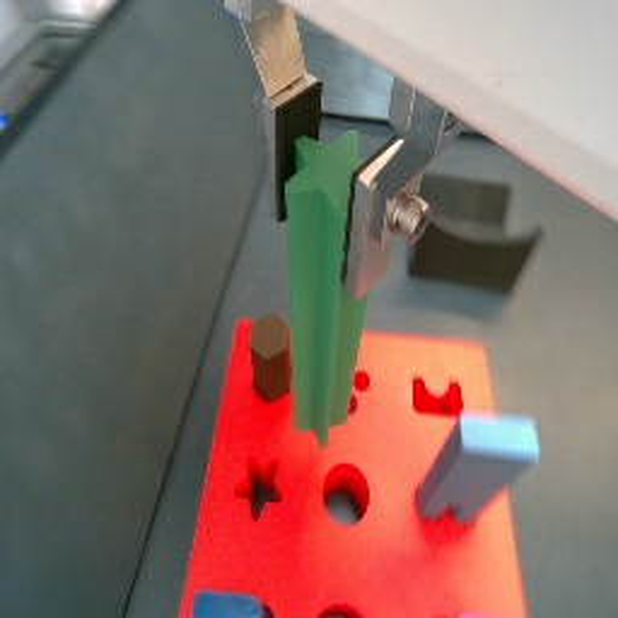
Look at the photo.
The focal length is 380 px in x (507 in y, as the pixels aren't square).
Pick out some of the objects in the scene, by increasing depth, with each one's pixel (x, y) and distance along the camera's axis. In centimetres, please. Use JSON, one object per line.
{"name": "light blue block", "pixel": [484, 455], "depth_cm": 19.9}
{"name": "red board with holes", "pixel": [295, 525], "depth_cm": 27.6}
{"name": "brown hexagonal block", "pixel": [271, 334], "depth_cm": 29.1}
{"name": "black curved block", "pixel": [467, 242], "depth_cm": 39.7}

